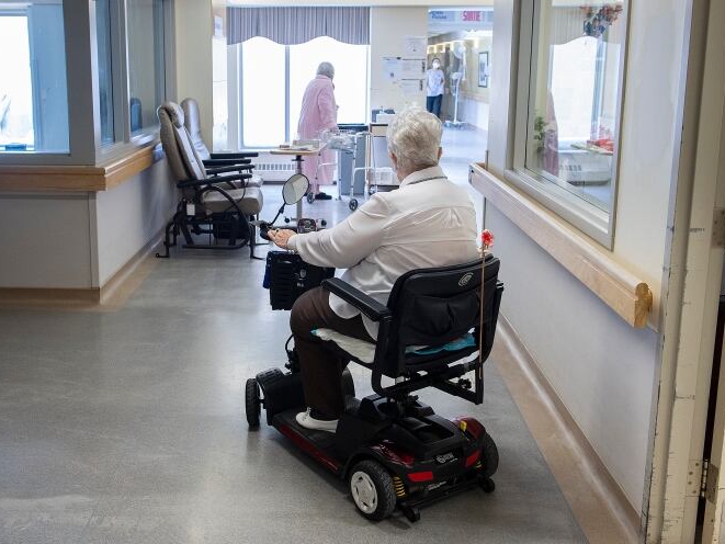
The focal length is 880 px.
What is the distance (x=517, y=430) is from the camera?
347 centimetres

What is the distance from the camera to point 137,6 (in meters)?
6.57

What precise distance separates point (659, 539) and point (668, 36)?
1.41 meters

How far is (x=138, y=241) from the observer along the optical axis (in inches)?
242

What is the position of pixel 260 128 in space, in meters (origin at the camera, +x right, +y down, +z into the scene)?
(-1.26, -1.77, 10.92)

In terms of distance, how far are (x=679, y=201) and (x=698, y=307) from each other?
294 mm

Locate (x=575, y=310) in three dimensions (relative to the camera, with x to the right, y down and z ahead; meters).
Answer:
(0.80, 0.15, 3.30)

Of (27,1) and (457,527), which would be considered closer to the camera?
(457,527)

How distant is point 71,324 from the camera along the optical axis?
4.76 m

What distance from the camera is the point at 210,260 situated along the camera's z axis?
253 inches

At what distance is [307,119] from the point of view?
931 cm

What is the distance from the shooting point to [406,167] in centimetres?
291

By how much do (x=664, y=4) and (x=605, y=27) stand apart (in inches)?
38.2

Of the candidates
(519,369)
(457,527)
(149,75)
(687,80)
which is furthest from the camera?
(149,75)

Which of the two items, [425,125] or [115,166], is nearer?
[425,125]

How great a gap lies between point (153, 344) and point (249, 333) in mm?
506

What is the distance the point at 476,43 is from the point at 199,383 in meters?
18.4

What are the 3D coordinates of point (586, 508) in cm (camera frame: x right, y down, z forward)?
(72, 76, 285)

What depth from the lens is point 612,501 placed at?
2.83 m

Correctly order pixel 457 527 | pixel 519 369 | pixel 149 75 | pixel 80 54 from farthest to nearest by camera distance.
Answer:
pixel 149 75 → pixel 80 54 → pixel 519 369 → pixel 457 527

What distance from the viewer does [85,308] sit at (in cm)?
504

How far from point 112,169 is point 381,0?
5.73m

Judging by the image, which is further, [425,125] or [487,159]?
[487,159]
